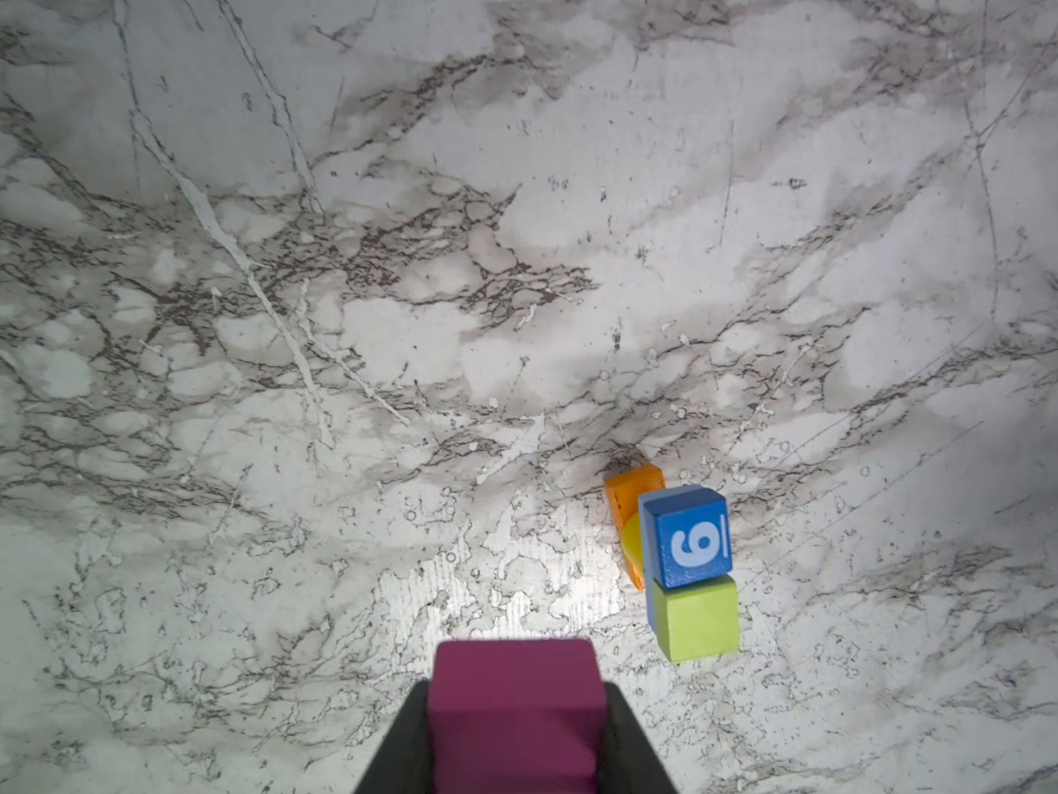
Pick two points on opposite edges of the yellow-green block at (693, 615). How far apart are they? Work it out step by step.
Real span ≈ 3.0 cm
Opposite edges: (692, 584), (696, 658)
Span in pixels = √((696 - 692)² + (658 - 584)²) = 74 px
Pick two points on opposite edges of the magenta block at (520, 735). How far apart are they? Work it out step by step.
Real span ≈ 2.9 cm
Opposite edges: (432, 737), (602, 734)
Span in pixels = √((602 - 432)² + (737 - 734)²) = 170 px
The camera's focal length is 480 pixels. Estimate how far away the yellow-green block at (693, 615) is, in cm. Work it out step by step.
Distance = focal length · real span / span in pixels = 480 · 3.0 / 74 = 19.5 cm
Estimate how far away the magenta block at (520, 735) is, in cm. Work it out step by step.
Distance = focal length · real span / span in pixels = 480 · 2.9 / 170 = 8.2 cm
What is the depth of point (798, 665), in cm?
29.6
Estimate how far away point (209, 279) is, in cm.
22.1
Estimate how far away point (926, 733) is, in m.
0.317
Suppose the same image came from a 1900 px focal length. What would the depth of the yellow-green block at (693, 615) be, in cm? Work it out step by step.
Distance = focal length · real span / span in pixels = 1900 · 3.0 / 74 = 77.0 cm
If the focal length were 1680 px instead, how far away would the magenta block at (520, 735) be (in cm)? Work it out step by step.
Distance = focal length · real span / span in pixels = 1680 · 2.9 / 170 = 28.7 cm
